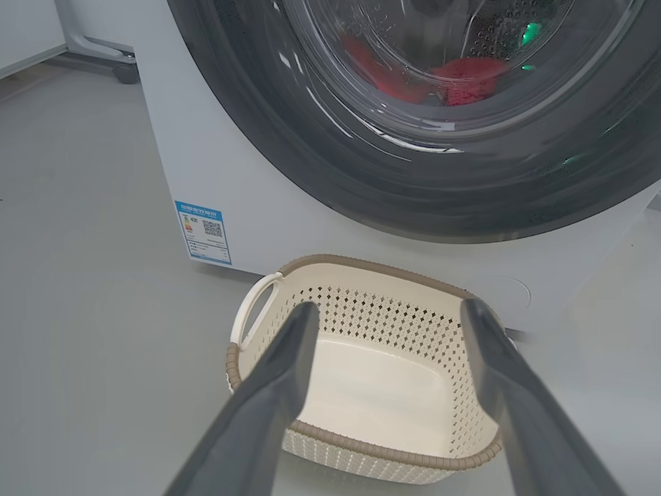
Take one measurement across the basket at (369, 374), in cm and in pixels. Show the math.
Real span ≈ 21.3 cm
Edges: (348, 471), (394, 268)
Apparent span = √((394 - 348)² + (471 - 268)²) = 208 px
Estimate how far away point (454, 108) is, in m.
0.365
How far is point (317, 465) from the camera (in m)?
0.389
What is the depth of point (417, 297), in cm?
43.7
